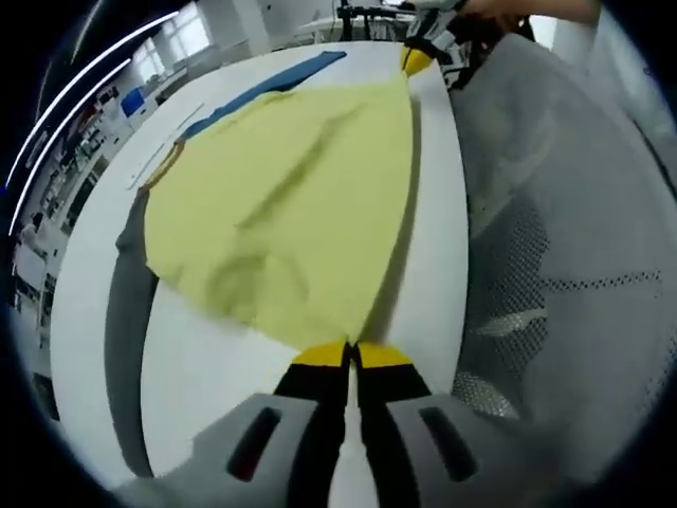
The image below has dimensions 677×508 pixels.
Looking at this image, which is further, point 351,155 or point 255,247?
point 351,155

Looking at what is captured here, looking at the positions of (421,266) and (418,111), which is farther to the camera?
(418,111)

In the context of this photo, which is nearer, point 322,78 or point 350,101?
point 350,101

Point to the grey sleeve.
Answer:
(119, 318)

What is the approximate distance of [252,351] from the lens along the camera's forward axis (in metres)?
0.14

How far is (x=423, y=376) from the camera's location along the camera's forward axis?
4.86 inches

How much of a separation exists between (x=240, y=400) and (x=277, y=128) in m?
0.30

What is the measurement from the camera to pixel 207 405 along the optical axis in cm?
11.9

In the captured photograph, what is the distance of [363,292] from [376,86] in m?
0.32

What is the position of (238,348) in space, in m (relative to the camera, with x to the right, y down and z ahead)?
(-0.083, 0.075, 0.142)

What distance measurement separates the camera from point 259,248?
0.544ft

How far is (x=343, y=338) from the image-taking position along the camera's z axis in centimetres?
12.9

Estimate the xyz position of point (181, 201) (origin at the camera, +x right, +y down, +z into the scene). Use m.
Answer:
(-0.211, -0.060, 0.220)

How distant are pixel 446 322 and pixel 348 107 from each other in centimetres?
27.6

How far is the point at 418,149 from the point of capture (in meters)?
0.21

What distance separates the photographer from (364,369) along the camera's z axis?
87 mm

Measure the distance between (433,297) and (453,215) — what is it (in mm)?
75

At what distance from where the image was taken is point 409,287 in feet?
0.50
